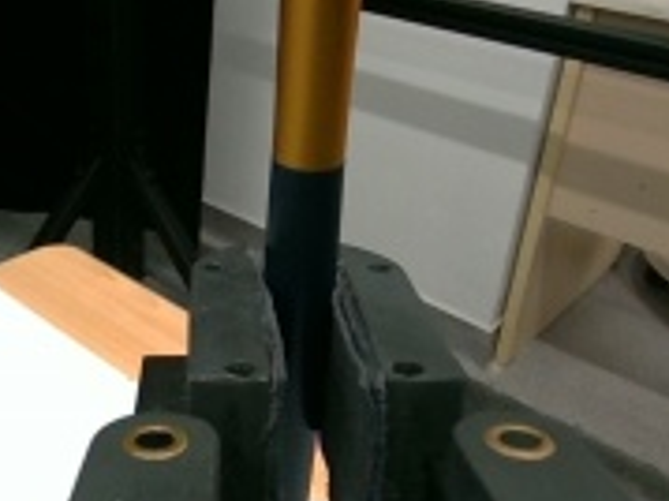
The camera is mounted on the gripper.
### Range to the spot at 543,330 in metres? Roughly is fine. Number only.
1.7

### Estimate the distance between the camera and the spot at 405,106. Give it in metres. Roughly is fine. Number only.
1.5

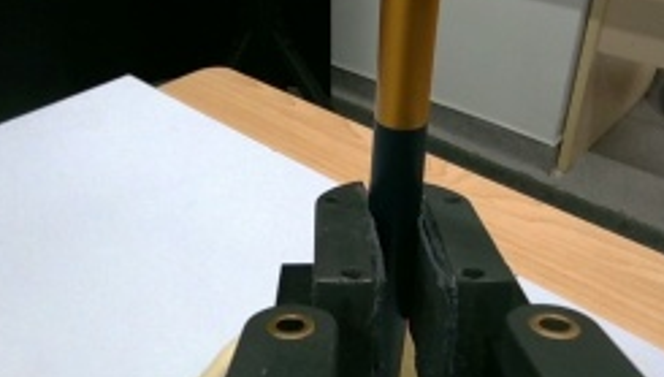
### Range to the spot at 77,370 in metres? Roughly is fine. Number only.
0.3

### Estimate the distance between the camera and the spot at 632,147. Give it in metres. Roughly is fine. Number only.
1.5

